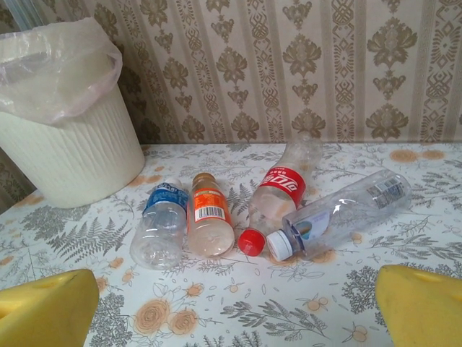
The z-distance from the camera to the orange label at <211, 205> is 36.2 cm.
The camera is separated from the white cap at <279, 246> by 31.0 cm.
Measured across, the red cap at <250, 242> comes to 3.0 cm.
